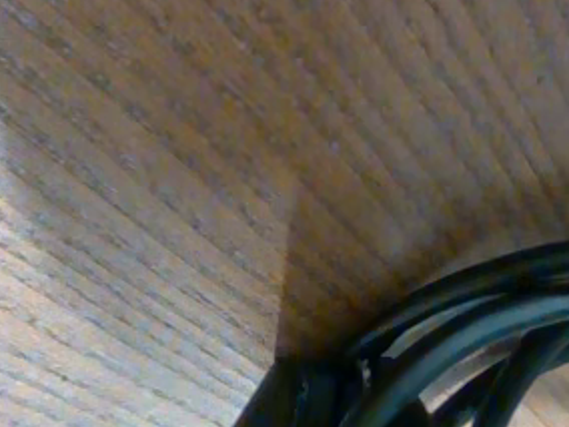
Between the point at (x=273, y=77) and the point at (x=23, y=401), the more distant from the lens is the point at (x=23, y=401).
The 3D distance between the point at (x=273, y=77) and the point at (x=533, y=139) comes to 3.1 centimeters.
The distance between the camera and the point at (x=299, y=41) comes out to 6.0 centimeters.
